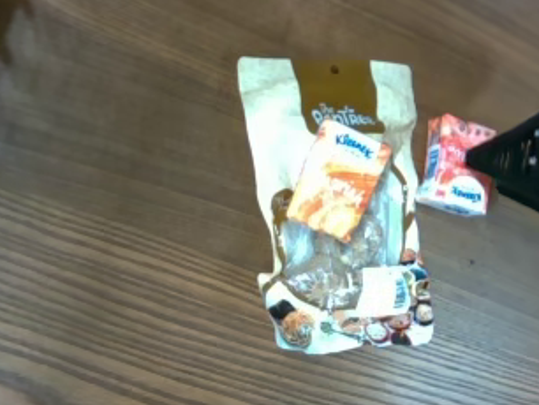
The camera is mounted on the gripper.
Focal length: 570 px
Before I do anything, I need to know how wide the packet at pixel (346, 286) is. (Unit: centimetres)
12.4 centimeters, roughly.
What's the biggest dimension of the packet at pixel (346, 286)? (Unit: centimetres)
It comes to about 22.1 centimeters.
Camera-to-packet at pixel (346, 286) range? (Unit: centimetres)
About 43.1 centimeters from the camera.
